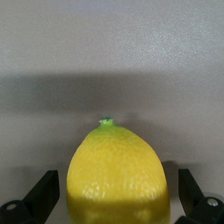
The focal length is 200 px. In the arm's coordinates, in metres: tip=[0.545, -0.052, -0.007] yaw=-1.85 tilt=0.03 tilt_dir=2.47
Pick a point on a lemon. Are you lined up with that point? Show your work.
Lemon: at (117, 176)
Going straight down, the gripper lands at: (119, 172)
Offset right in the image ~ 0.003 m
Offset up in the image ~ 0.026 m
Image right, in the arm's axes = (cos(yaw), sin(yaw)) = (cos(-1.85), sin(-1.85)) = (-0.276, -0.961)
Image up, in the arm's axes = (-sin(yaw), cos(yaw)) = (0.961, -0.276)
Move = offset right * image right + offset up * image up = 0.003 * (-0.276, -0.961) + 0.026 * (0.961, -0.276) = (0.024, -0.010) m
Target = tip + move = (0.545, -0.052) + (0.024, -0.010) = (0.569, -0.062) m
Distance to move = sqrt(0.024**2 + (-0.010)**2) = 0.026 m
Lined up (within 0.02 m)? 0.026 >= 0.02, so no
